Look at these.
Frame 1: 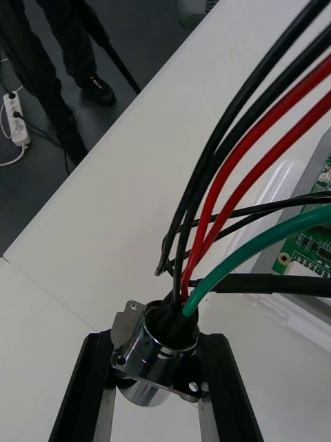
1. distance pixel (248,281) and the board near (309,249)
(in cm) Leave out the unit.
14.5
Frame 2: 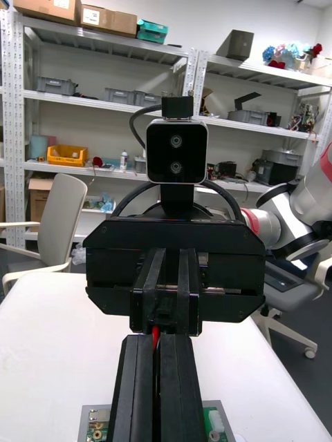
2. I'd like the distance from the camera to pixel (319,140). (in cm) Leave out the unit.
268.8
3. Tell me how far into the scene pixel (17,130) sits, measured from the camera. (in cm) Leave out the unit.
214.0
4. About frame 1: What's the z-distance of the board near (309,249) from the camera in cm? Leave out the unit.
20.8
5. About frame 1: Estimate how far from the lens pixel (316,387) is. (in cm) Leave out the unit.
30.1
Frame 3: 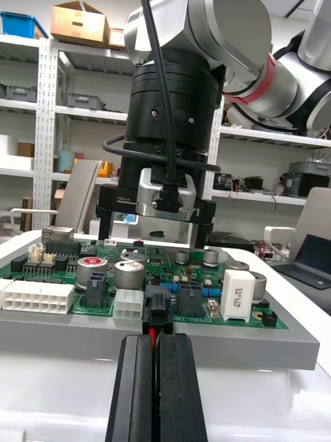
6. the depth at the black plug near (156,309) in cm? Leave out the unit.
12.4
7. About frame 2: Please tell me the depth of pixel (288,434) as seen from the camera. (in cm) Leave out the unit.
50.2
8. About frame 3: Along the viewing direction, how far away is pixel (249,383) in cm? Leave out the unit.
14.1
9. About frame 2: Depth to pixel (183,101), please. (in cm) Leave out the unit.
19.8
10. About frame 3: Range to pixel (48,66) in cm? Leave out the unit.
213.1
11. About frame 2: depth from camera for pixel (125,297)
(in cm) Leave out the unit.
18.7
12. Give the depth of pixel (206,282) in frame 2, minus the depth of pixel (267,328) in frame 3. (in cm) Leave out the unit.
3.1
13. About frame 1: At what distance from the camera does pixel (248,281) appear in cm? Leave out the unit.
9.1
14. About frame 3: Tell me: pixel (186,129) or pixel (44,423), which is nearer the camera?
pixel (44,423)
